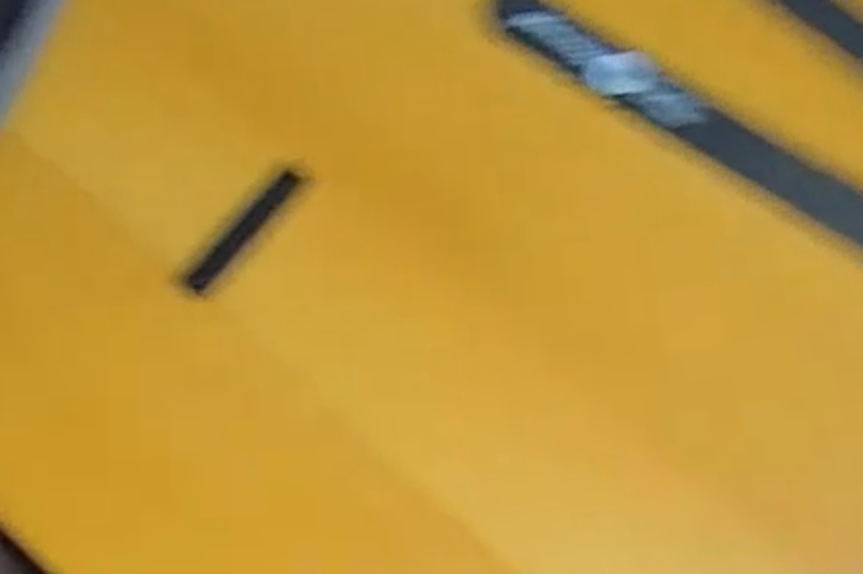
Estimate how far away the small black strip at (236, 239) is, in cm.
30.5
